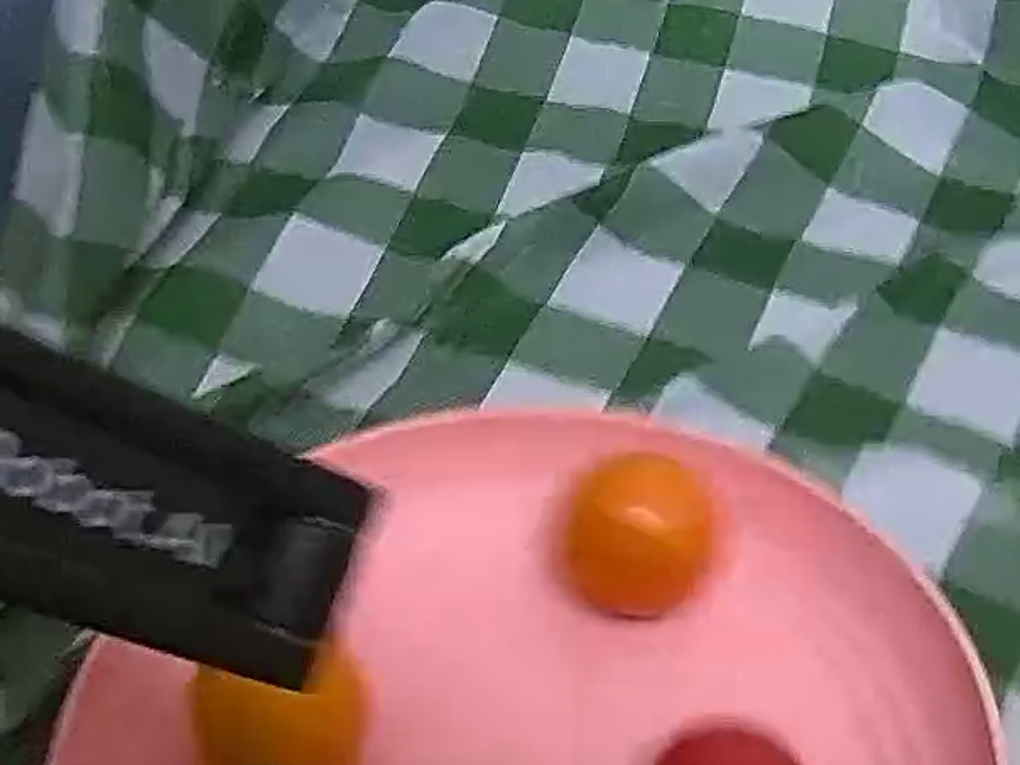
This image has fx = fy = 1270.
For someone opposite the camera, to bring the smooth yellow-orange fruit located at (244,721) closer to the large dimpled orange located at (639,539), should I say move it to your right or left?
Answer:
left
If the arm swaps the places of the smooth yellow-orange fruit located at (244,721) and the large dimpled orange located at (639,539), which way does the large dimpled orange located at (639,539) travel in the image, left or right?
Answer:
left
